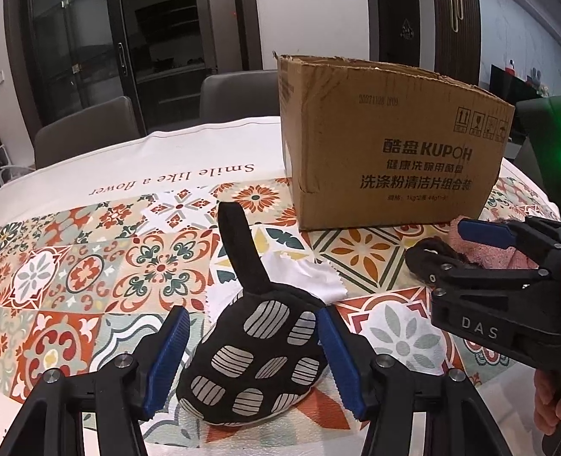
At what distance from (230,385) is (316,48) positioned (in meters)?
1.470

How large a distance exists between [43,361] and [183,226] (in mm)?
200

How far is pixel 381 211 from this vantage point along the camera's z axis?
0.240 meters

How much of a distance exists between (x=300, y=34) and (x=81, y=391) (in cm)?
148.4

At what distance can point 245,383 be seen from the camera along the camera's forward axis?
10.8cm

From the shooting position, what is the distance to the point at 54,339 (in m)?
0.147

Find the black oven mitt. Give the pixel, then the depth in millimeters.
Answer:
(256,363), 104 millimeters

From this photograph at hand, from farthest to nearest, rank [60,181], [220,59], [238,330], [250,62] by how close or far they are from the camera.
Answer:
[220,59]
[250,62]
[60,181]
[238,330]

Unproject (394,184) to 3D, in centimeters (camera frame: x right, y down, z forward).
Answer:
(10.4, -4.0, 22.0)

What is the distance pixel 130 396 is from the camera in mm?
56

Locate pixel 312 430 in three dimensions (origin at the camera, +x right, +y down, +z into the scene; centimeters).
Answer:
(2.1, 11.4, 11.7)

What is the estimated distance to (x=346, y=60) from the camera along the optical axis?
0.269 meters

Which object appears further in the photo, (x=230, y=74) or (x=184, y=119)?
(x=184, y=119)

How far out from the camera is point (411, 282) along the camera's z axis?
20.0 centimetres

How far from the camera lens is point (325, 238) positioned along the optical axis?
0.245 meters

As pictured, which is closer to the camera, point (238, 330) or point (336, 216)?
point (238, 330)

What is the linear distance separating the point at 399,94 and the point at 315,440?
9.28 inches

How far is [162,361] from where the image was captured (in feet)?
0.245
